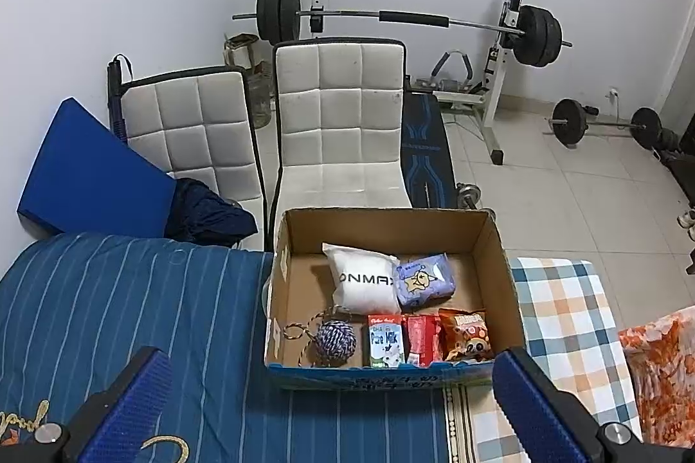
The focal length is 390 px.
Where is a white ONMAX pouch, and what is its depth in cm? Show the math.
Position in the image: (364, 277)
Opposite edges: (360, 249), (361, 314)
Size in pixels = sqrt((361 - 360)^2 + (314 - 249)^2) = 65 px
True size: about 9.8 cm
Depth = focal length * true size / size in pixels = 390 * 9.8 / 65 = 58.8 cm
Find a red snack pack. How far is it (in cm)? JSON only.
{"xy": [422, 326], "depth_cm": 54.6}
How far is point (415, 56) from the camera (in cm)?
199.5
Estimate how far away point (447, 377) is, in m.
0.468
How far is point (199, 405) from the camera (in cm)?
49.3
